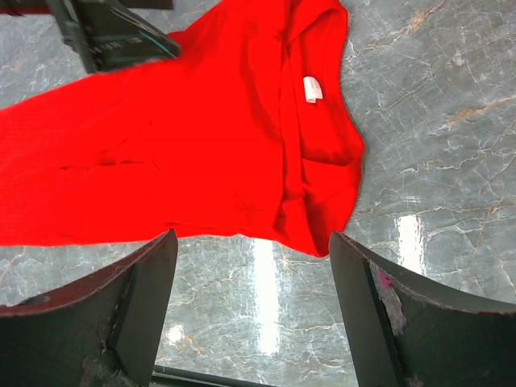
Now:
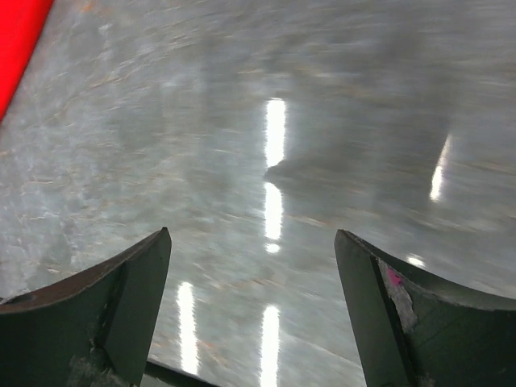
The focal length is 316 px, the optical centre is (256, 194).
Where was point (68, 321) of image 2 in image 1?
on the gripper
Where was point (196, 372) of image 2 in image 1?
[182, 365]
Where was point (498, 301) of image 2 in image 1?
on the gripper
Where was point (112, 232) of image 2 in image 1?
hidden
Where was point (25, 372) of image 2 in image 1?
on the gripper
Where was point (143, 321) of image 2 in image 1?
on the gripper
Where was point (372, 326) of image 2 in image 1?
on the gripper
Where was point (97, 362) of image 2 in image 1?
on the gripper
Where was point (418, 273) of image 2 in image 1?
on the gripper
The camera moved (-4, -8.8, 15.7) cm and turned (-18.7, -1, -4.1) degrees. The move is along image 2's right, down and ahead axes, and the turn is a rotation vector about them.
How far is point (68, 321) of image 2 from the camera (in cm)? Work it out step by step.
Same point in image 1: it moves with the camera, so can't triangulate
Depth by eye ≈ 6.9 cm
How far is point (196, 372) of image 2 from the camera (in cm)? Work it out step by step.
Same point in image 1: (182, 365)
Lens distortion: small
Without the rotation = (182, 365) rotated by (18.7, 1, 4.1) degrees = (188, 243)
Parallax in y = 243 − 372 = -129 px
Pixels from centre = 243 − 194 = 49 px
Depth = (focal length × move down − pixels from centre × move ahead) ÷ parallax = (316 × (-8.8) − 49 × 15.7) ÷ (-129) = (-2780.8 − 769.3) ÷ (-129) = -3550.1 ÷ (-129) = 27.5 cm
